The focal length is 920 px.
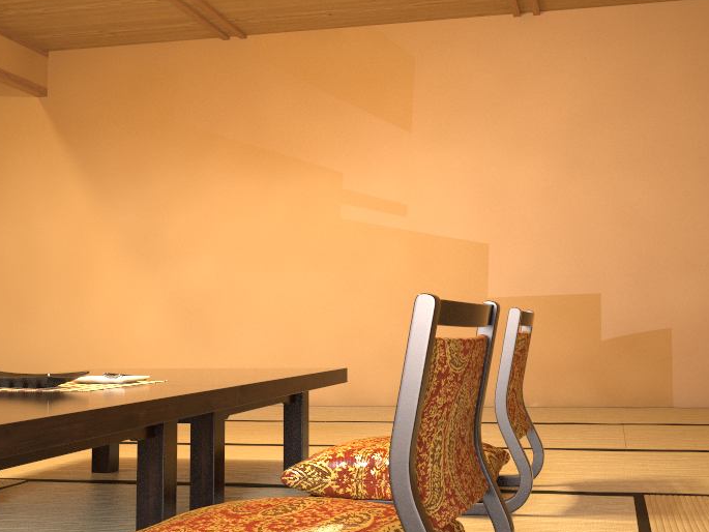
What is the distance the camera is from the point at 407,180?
5933 millimetres

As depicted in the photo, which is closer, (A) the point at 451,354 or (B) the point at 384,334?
(A) the point at 451,354

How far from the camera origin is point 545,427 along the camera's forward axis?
14.6ft

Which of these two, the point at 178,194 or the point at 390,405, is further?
the point at 178,194

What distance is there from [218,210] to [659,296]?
2935mm

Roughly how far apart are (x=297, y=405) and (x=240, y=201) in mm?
3280

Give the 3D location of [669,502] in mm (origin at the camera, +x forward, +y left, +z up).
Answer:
(2531, -879, -662)

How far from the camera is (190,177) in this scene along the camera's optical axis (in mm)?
6344

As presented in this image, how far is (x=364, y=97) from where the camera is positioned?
6.05m

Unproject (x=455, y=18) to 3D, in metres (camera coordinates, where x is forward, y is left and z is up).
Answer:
(5.90, -0.66, 1.61)

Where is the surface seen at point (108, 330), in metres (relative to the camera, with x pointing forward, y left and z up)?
(6.44, 1.68, -0.44)

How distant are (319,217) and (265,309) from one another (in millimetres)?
707

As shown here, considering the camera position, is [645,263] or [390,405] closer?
[645,263]

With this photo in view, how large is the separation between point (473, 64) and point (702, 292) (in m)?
2.03

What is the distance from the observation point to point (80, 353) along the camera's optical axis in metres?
6.48

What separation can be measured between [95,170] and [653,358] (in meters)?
3.97

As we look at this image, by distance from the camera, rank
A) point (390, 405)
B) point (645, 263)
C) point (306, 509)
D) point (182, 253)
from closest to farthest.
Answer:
point (306, 509) → point (645, 263) → point (390, 405) → point (182, 253)

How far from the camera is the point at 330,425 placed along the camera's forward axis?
15.5 ft

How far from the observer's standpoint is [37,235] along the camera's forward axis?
261 inches

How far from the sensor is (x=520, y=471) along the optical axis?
240 cm

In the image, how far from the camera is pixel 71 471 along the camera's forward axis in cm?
336

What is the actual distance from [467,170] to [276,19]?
5.18 feet

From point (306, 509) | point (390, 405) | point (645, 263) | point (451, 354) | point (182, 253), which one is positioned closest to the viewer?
point (451, 354)
